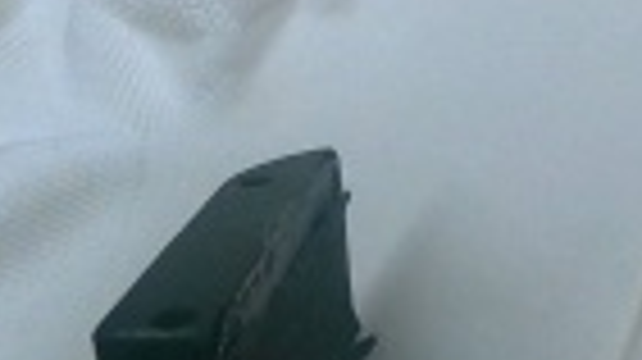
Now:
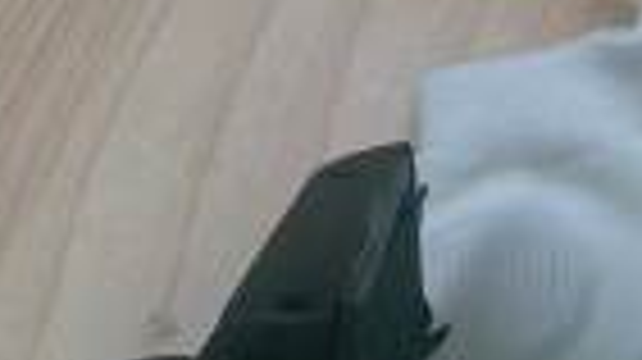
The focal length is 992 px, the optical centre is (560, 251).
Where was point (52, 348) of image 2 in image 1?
out of view
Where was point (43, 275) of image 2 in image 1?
out of view
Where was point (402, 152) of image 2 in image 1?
on the gripper
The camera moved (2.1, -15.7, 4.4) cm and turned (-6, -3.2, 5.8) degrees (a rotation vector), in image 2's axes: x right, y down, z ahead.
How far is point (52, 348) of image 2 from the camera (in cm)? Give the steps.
Same point in image 1: out of view, so can't triangulate
Depth by eye ≈ 12.3 cm
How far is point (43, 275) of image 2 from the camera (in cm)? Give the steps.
Same point in image 1: out of view, so can't triangulate
Depth by eye ≈ 12.6 cm
